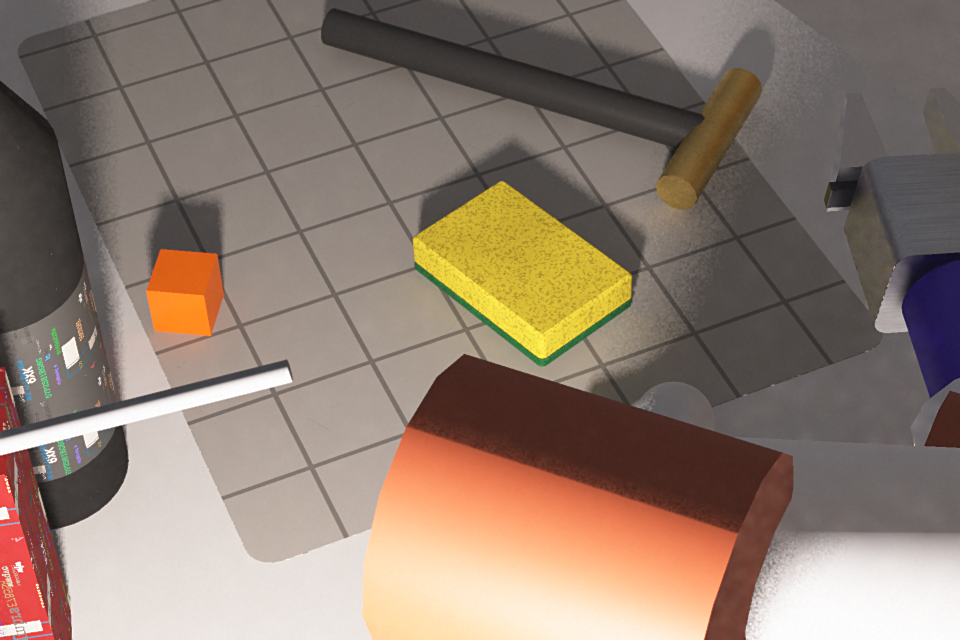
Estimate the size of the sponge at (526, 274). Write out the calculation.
Real size ~ 11.6 cm
Edges: (449, 214), (597, 329)
Size in pixels = sqrt((597 - 449)**2 + (329 - 214)**2) = 187 px
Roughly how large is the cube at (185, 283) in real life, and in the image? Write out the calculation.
Real size ~ 4.7 cm
Edges: (181, 332), (188, 252)
Size in pixels = sqrt((188 - 181)**2 + (332 - 252)**2) = 80 px
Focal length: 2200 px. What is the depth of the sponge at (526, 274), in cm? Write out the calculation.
Distance from the camera = focal length * real size / size in pixels = 2200 * 11.6 / 187 = 136.5 cm
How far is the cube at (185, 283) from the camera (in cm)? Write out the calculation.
Distance from the camera = focal length * real size / size in pixels = 2200 * 4.7 / 80 = 129.2 cm
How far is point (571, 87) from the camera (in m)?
1.39
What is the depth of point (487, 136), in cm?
140.0
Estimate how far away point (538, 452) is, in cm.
71.0
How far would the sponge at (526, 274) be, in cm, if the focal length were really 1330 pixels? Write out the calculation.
Distance from the camera = focal length * real size / size in pixels = 1330 * 11.6 / 187 = 82.5 cm
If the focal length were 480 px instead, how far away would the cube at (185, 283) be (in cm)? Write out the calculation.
Distance from the camera = focal length * real size / size in pixels = 480 * 4.7 / 80 = 28.2 cm
